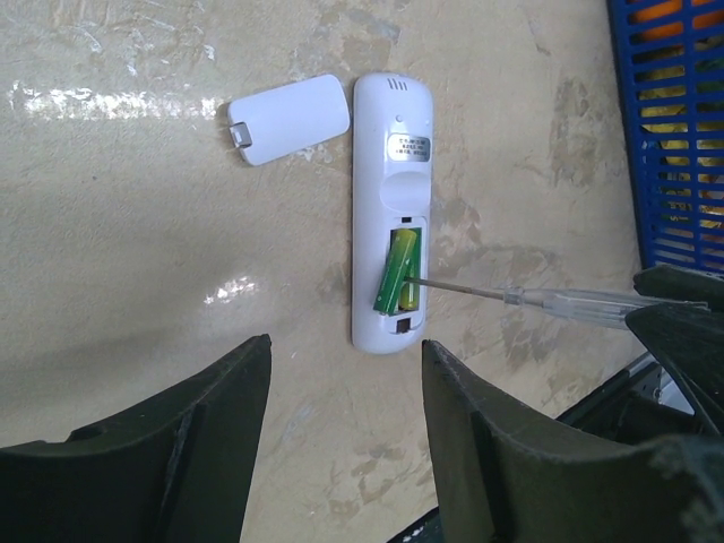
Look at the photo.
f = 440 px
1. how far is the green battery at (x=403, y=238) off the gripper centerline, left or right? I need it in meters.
My estimate is 0.026 meters right.
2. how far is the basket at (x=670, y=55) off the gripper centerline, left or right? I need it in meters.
My estimate is 0.237 meters right.
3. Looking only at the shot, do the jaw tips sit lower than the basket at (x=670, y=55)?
Yes.
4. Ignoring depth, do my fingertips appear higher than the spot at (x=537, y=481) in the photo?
Yes.
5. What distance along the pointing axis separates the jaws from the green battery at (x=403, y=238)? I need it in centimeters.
The green battery at (x=403, y=238): 8.2 centimeters.
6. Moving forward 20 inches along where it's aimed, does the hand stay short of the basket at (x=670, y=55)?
no
